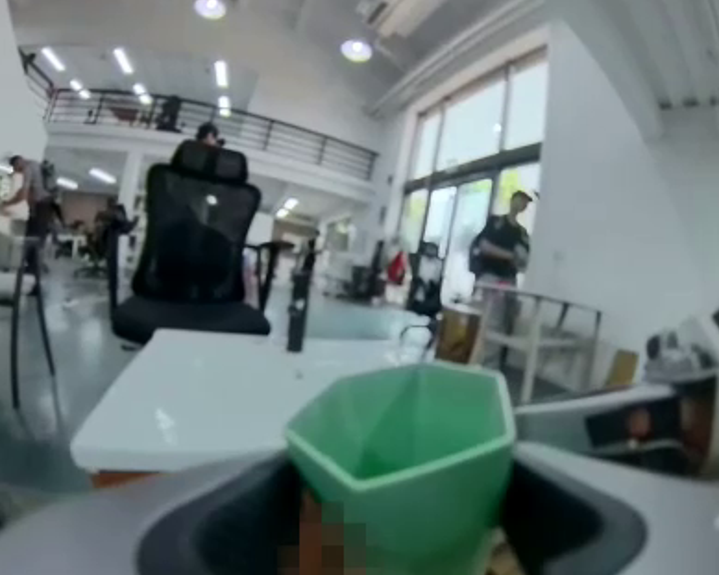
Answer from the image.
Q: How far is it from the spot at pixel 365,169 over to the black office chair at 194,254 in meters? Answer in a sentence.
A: The vector from the spot at pixel 365,169 to the black office chair at 194,254 has a length of 5.93 metres.
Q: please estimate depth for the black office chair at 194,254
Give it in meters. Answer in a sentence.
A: The black office chair at 194,254 is at a depth of 1.12 metres.
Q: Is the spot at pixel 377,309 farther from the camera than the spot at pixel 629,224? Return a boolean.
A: True
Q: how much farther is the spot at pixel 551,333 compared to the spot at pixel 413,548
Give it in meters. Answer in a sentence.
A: Compared with the spot at pixel 413,548, the spot at pixel 551,333 is farther from the lens by 1.92 metres.
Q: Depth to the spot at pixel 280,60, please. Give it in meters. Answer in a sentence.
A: The spot at pixel 280,60 sits 5.25 metres from the camera.
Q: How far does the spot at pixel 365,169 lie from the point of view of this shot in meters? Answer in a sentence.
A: The spot at pixel 365,169 is at a depth of 6.37 metres.
